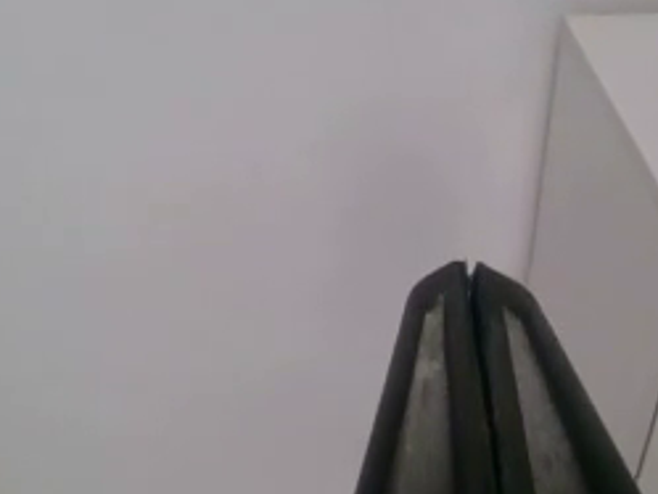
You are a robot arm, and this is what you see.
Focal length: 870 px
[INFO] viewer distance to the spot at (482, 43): 715 mm
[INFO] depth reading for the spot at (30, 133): 757 mm
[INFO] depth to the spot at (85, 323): 877 mm
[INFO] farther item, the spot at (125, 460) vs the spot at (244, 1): the spot at (125, 460)
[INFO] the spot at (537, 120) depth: 746 mm
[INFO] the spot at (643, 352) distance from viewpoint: 507 mm
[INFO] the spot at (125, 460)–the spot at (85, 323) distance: 208 mm
